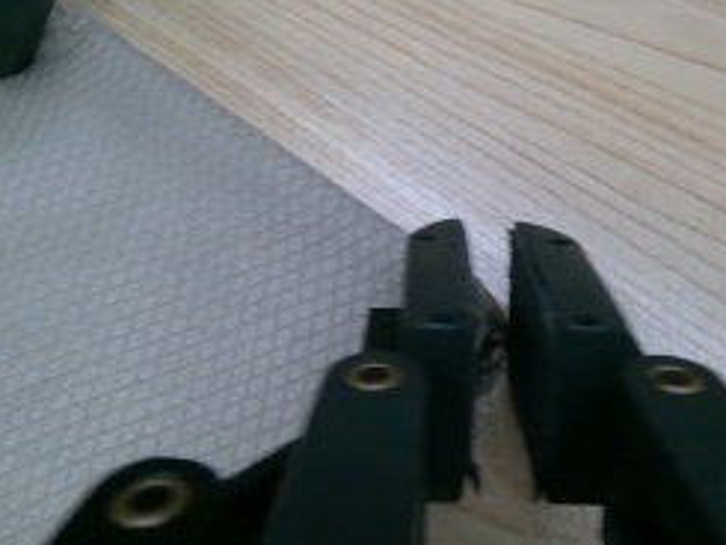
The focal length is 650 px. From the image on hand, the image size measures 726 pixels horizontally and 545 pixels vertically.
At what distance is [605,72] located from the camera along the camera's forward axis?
132 mm

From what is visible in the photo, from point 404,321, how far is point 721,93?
98mm

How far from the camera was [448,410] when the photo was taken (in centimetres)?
7.3

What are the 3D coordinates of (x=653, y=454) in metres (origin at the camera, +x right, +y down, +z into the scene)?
(0.028, 0.017, 0.059)

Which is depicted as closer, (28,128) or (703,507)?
(703,507)

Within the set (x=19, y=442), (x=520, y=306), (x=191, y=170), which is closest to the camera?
(x=520, y=306)

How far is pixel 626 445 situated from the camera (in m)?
0.065

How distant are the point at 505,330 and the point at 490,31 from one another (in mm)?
78

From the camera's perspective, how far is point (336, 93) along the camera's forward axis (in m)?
0.137

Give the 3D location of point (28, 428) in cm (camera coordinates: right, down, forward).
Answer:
(-5.5, 2.6, 11.4)

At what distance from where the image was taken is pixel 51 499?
10.8 centimetres

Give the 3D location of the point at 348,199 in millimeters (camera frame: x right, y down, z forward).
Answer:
(-2, -14, 126)

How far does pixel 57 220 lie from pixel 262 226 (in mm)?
40

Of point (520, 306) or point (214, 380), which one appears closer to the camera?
point (520, 306)

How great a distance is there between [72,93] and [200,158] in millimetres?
35

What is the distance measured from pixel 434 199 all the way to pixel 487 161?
0.014 meters

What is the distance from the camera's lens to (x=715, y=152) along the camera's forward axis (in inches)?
4.77

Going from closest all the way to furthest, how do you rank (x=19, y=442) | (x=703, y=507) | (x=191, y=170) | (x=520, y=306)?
(x=703, y=507) → (x=520, y=306) → (x=19, y=442) → (x=191, y=170)

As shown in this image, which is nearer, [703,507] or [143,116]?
[703,507]

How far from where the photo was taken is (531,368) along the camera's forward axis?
0.262ft

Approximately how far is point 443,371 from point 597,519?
4.6 cm

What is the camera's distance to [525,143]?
127 mm

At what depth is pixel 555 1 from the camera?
14.1 centimetres
